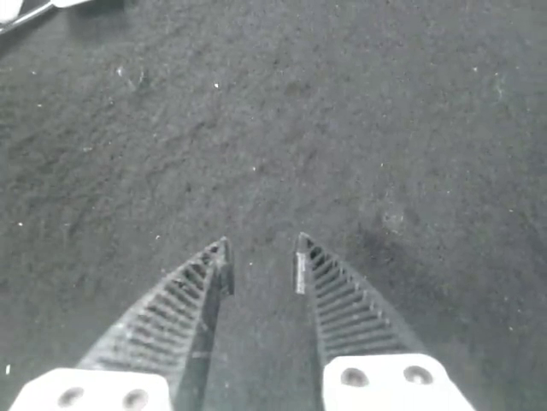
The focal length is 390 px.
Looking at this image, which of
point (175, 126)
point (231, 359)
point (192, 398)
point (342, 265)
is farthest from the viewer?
point (175, 126)

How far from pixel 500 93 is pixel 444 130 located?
0.035 metres

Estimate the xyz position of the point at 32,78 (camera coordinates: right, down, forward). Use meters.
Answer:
(-0.111, -0.057, 0.183)

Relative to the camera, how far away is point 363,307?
9.7 centimetres

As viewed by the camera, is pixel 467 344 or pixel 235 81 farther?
pixel 235 81

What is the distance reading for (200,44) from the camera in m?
0.188

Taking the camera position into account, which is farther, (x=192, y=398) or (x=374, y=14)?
(x=374, y=14)

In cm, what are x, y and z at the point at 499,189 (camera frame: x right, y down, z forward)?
(10.4, -0.4, 17.6)

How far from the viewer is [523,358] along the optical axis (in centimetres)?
16.1

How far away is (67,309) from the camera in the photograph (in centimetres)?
16.2

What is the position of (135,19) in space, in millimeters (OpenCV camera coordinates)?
(-65, -87, 190)

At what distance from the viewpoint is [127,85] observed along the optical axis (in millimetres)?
183

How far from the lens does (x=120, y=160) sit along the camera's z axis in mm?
175

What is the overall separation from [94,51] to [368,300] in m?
0.169

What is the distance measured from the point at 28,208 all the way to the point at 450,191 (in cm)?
18.7

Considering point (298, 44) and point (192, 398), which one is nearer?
point (192, 398)

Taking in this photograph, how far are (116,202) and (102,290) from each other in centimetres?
3.8

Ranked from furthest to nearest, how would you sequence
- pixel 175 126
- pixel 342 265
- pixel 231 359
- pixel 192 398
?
pixel 175 126 → pixel 231 359 → pixel 342 265 → pixel 192 398

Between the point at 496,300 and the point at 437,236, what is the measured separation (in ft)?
0.117

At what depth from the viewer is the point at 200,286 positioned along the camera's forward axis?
109 mm

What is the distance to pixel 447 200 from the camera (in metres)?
0.174

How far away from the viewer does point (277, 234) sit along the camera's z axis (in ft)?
0.557
